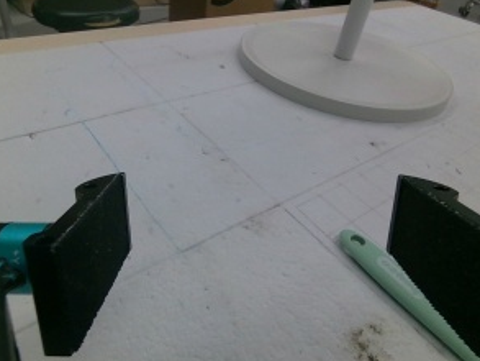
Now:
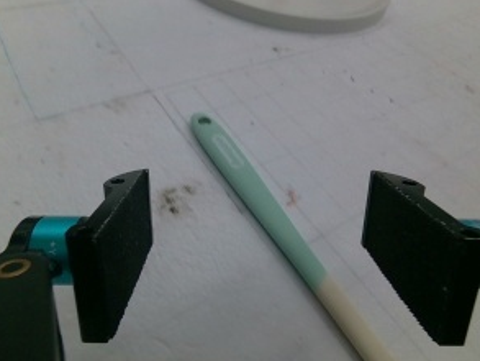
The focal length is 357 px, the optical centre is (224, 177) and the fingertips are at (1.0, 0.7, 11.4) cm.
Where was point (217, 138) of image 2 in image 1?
[382, 261]
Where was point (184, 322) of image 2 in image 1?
out of view
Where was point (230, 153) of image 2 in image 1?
[404, 279]
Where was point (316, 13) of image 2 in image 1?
[398, 104]
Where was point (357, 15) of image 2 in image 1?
[433, 103]
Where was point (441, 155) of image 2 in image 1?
out of view
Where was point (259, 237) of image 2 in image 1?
out of view
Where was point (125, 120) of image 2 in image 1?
[271, 243]
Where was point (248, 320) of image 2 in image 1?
out of view
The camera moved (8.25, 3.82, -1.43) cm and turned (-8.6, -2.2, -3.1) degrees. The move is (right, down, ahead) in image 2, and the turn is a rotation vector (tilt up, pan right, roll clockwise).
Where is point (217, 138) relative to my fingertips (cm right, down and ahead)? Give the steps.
In image 1: (382, 261)
Lens distortion: small
Corrected for the turn = (382, 261) rotated by (8.6, 2.2, 3.1) degrees = (391, 216)
Shift in x = 391 − 217 = 174 px
Pixels from centre = 391 − 224 = 167 px
Depth = (focal length × move right − pixels from centre × move ahead) ÷ shift = (357 × 8.25 − 167 × (-1.43)) ÷ 174 = (2945.25 − (-238.81)) ÷ 174 = 3184.06 ÷ 174 = 18.3 cm
Right of the camera = (x − centre x) × depth ÷ focal length = (217 − 224) × 18.3 ÷ 357 = -0.4 cm
Down from the camera = (y − centre y) × depth ÷ focal length = (138 − 177) × 18.3 ÷ 357 = -2.0 cm
Offset = (right, down, depth) − fingertips = (-0.4, -2.0, 18.3) − (1.0, 0.7, 11.4) = (-1.4, -2.7, 6.9) cm
Between the fingers? no
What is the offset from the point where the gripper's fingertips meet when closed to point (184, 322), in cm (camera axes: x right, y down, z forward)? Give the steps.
In image 1: out of view, so can't triangulate
Estimated depth ≈ 12.9 cm
Right of the camera = (x − centre x) × depth ÷ focal length = (184 − 224) × 12.9 ÷ 357 = -1.4 cm
Down from the camera = (y − centre y) × depth ÷ focal length = (322 − 177) × 12.9 ÷ 357 = 5.2 cm
Offset = (right, down, depth) − fingertips = (-1.4, 5.2, 12.9) − (1.0, 0.7, 11.4) = (-2.4, 4.5, 1.5) cm
Between the fingers? no
